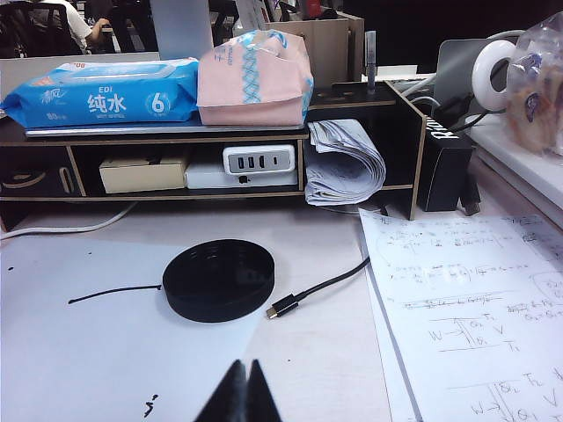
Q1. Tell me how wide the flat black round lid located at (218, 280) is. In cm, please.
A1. 9.6cm

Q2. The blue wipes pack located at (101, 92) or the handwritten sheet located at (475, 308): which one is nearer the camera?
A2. the handwritten sheet

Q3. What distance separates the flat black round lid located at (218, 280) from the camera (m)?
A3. 0.367m

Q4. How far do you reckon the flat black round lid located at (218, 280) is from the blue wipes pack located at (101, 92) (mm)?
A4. 226mm

